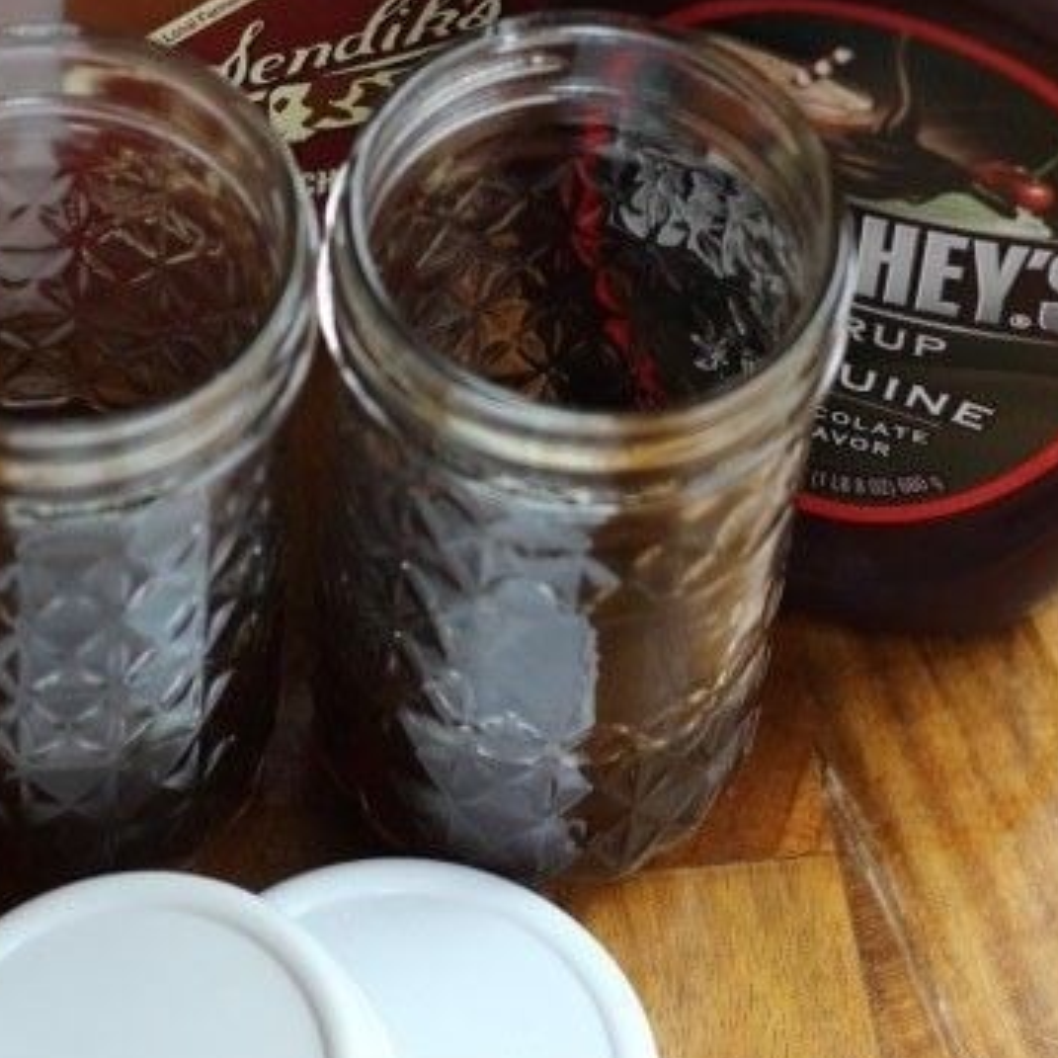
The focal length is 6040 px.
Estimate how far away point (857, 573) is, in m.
0.884
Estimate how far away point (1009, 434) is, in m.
0.865
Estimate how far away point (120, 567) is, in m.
0.819
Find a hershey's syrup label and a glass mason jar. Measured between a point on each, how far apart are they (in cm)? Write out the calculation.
Hershey's syrup label: pixel (964, 253), depth ≈ 83.8 cm
Glass mason jar: pixel (48, 448), depth ≈ 78.7 cm
Gap in the image plane ≈ 12.7 cm
Depth gap = 83.8 - 78.7 = 5.1 cm
Distance = √(gap in the image plane² + depth gap²) = √(12.7² + 5.1²) = 13.7 cm
